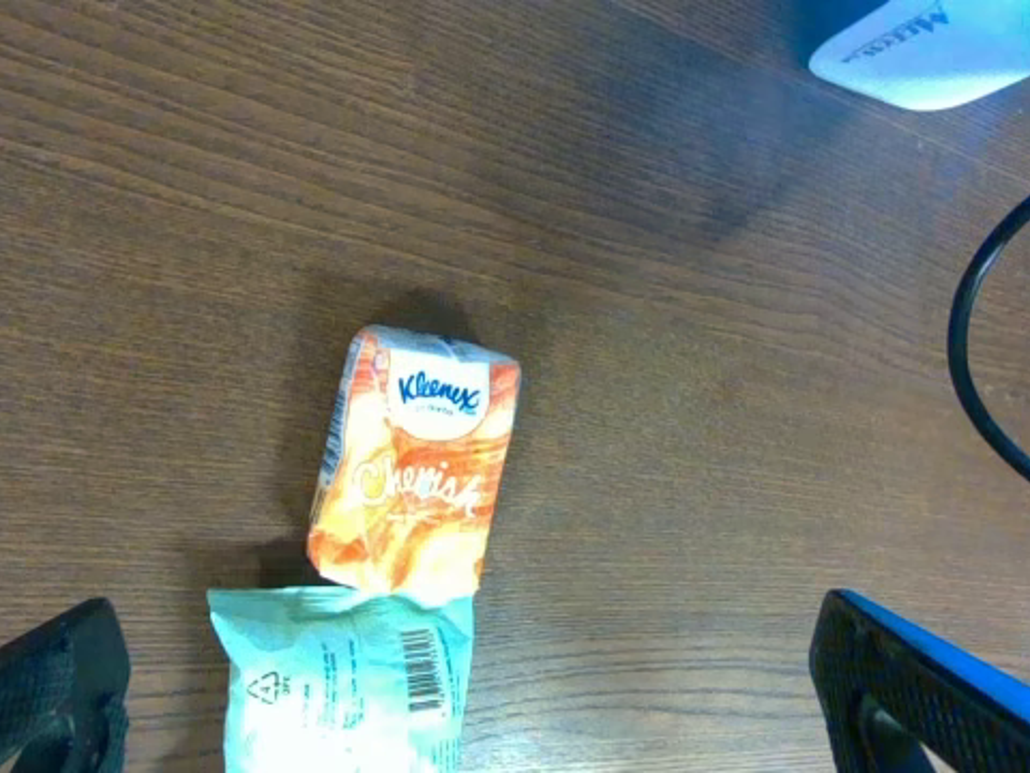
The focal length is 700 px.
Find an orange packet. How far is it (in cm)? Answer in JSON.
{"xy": [421, 419], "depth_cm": 20.8}
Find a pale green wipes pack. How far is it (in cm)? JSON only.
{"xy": [350, 662], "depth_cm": 20.3}
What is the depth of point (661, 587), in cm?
28.3
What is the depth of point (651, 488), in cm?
27.6
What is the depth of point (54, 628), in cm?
8.1
